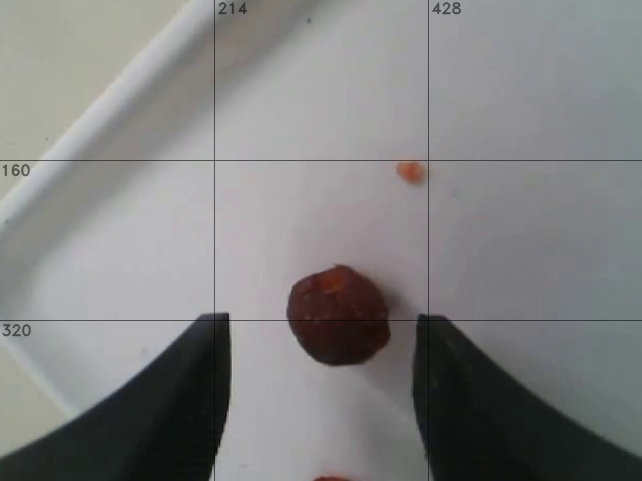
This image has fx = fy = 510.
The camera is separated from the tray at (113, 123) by 143 mm.
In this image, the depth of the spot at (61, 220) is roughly 163 mm.
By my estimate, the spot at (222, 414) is 115 mm from the camera.
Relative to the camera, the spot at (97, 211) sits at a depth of 158 mm.
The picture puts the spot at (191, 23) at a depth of 126 mm.
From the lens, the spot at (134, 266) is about 162 mm away.
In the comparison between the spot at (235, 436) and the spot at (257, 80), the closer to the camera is the spot at (257, 80).
